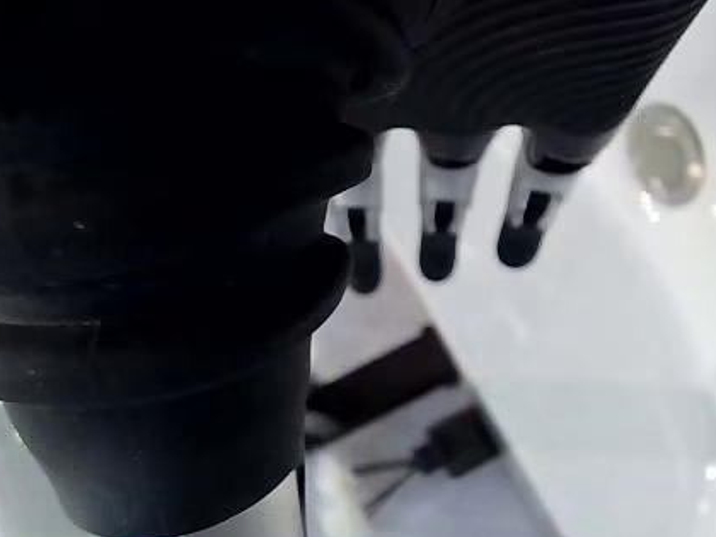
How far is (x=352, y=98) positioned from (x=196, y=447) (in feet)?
0.149

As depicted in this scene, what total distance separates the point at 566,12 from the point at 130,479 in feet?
0.259

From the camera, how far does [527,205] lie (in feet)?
0.433

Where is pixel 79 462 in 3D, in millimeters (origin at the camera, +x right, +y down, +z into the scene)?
(-31, 22, 61)

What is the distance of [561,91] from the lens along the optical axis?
8.0cm

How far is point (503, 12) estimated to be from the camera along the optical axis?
0.067 metres

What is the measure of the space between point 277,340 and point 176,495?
0.023m

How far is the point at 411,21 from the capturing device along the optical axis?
0.064 m

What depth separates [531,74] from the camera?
0.077 meters

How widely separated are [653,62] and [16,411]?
9.3cm

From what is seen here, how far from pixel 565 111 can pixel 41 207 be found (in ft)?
0.246

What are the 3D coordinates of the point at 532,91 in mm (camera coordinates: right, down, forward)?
(28, -28, 81)

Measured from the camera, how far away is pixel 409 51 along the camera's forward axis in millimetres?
69

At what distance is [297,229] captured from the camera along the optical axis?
0.062 meters

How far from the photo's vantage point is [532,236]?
0.140m

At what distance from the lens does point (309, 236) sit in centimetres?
6.4

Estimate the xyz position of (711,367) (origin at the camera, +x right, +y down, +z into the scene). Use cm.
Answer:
(17.7, 4.9, 23.8)

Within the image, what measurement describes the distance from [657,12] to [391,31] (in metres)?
0.036
